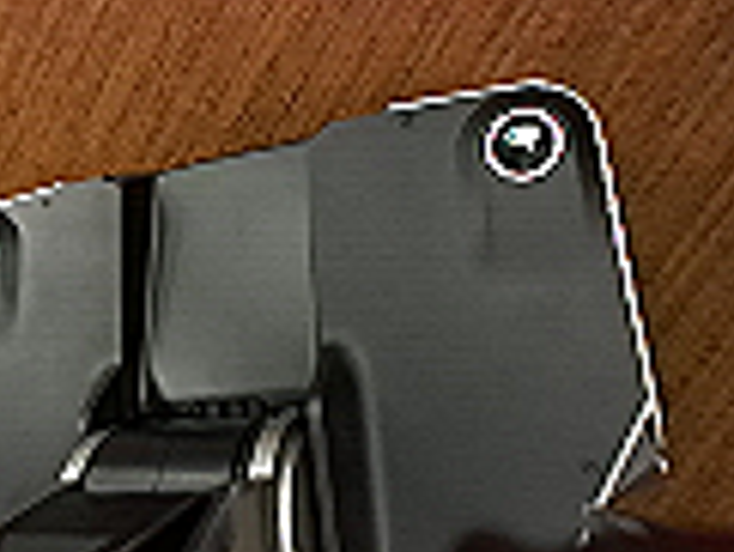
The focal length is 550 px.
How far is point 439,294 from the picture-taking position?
413mm

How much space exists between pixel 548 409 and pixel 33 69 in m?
0.903

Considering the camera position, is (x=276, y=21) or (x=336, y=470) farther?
(x=276, y=21)

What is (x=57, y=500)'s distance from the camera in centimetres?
34.7

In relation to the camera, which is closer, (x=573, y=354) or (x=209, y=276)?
(x=573, y=354)

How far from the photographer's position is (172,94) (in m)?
0.780

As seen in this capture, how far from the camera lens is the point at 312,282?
46.6cm

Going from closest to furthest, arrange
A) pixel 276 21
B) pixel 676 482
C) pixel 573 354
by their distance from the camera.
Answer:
1. pixel 573 354
2. pixel 676 482
3. pixel 276 21

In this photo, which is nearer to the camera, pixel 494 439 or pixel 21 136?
pixel 494 439

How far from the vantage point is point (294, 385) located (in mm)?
454

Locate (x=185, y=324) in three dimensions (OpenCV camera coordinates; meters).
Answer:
(-0.167, 0.045, 0.493)

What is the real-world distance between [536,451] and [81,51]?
848 millimetres

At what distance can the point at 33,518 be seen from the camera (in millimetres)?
323

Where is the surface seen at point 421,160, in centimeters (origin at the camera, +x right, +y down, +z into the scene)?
(4.2, -8.9, 42.8)

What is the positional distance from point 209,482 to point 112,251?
0.250 metres

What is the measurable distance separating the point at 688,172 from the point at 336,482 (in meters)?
0.515

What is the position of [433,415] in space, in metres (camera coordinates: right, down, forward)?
(0.048, 0.101, 0.401)

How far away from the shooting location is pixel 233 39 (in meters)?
0.761

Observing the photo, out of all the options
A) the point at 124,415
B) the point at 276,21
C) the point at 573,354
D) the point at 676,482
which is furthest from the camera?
the point at 276,21

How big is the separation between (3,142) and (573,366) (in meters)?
0.906

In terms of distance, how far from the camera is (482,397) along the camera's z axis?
1.306 ft

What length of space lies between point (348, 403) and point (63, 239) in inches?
12.84

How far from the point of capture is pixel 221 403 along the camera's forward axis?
18.53 inches
